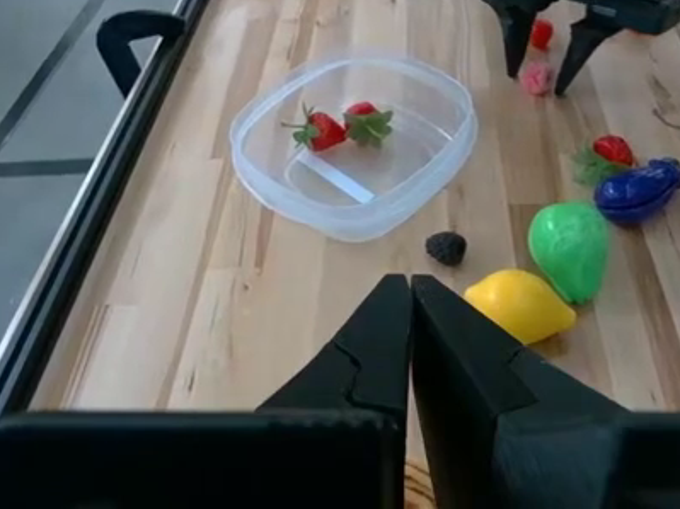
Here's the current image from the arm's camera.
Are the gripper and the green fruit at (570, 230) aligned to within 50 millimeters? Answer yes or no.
no

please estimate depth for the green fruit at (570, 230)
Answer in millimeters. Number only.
331

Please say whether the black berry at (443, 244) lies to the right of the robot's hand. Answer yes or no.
yes

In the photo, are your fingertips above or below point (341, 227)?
below

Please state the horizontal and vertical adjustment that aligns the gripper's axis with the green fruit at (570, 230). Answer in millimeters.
111 to the right and 70 down

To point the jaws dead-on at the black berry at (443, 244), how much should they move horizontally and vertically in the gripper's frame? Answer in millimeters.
42 to the right and 98 down

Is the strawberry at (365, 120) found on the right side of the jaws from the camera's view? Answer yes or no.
no

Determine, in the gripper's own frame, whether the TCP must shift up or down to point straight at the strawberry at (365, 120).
down

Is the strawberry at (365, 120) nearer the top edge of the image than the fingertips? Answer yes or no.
yes

